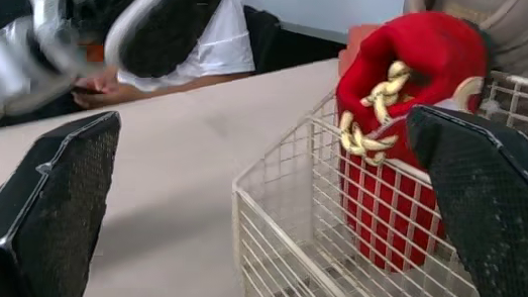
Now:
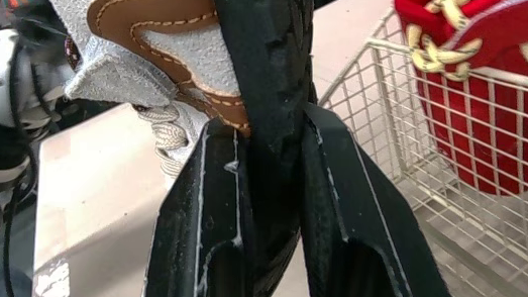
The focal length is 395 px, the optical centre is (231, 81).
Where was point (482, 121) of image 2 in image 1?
[385, 203]
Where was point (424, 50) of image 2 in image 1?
[352, 134]
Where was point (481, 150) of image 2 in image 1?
[380, 227]
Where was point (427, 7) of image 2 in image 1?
[361, 101]
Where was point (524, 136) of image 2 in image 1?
[415, 221]
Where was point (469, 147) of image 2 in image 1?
[372, 224]
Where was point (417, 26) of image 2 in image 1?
[351, 114]
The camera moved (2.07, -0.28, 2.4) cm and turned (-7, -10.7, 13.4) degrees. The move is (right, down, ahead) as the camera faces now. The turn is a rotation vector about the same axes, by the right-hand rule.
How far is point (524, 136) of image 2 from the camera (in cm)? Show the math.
Match in image 1: (415, 221)
Lens distortion: too large to triangulate
Depth ~ 17.3 cm
